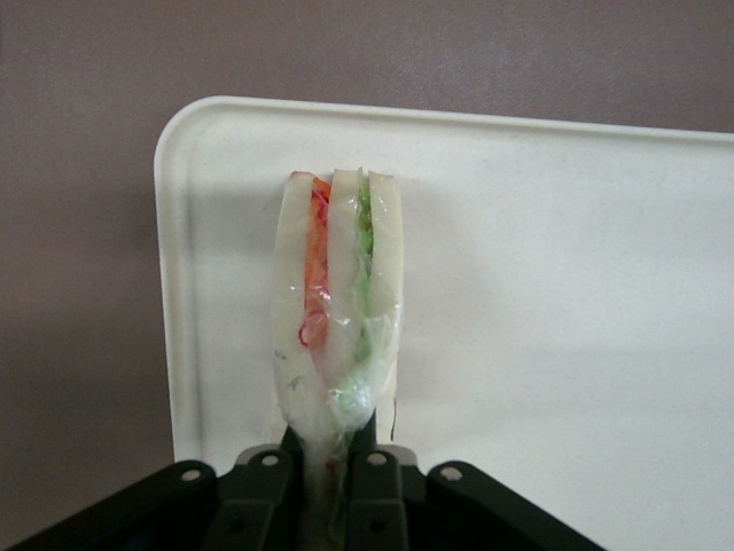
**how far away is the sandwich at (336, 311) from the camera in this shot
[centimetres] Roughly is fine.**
about 14 centimetres

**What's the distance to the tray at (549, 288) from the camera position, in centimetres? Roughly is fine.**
about 22 centimetres

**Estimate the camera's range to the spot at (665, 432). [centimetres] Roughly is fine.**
about 24 centimetres

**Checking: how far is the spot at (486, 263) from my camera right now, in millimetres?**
about 214 millimetres

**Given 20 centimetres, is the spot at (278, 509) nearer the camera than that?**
yep

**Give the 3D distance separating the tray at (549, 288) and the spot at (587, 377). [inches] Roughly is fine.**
about 2 inches

